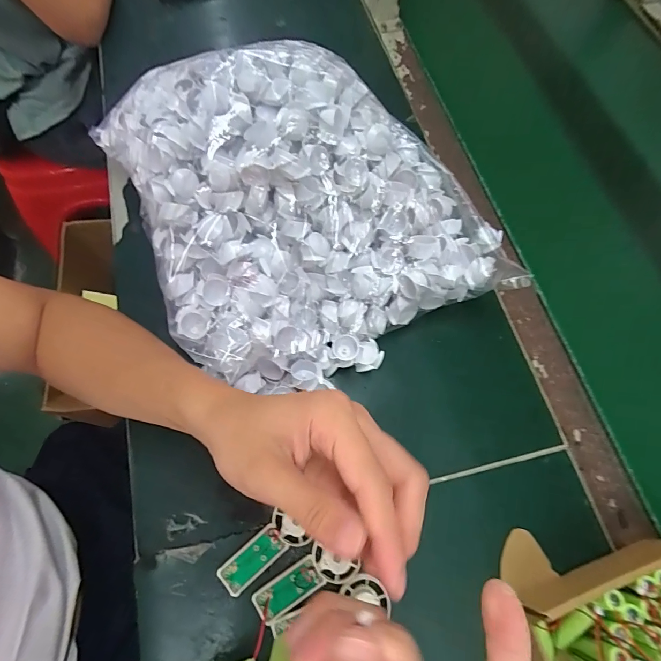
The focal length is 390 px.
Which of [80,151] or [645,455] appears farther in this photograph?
[80,151]

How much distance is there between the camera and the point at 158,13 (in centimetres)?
60.9

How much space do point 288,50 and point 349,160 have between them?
0.134 meters

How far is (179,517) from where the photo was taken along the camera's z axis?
0.325 m

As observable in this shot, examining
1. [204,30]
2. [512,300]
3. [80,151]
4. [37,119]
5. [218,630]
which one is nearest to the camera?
[218,630]

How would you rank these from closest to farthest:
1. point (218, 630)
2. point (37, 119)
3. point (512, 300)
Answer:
point (218, 630)
point (512, 300)
point (37, 119)

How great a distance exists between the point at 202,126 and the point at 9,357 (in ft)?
0.814

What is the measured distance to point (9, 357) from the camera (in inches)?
12.07

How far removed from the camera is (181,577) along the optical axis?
0.306 m

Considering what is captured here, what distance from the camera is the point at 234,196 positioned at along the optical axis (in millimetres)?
342

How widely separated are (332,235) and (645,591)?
36.0cm

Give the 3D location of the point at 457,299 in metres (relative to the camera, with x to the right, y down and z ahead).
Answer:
(0.126, -0.030, 0.396)

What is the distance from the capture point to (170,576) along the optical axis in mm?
306

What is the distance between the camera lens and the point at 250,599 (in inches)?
11.80

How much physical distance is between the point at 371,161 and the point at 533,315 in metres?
0.232

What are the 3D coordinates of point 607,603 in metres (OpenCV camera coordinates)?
(0.194, 0.192, 0.271)

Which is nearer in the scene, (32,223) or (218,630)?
(218,630)

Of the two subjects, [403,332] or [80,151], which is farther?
[80,151]

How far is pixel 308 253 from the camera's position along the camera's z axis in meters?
0.358

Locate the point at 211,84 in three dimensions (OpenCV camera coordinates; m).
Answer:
(-0.102, -0.211, 0.342)

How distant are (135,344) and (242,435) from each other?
16.3 cm

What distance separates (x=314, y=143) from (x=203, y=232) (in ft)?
0.409

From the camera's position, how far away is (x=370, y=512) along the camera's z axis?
16.6 cm
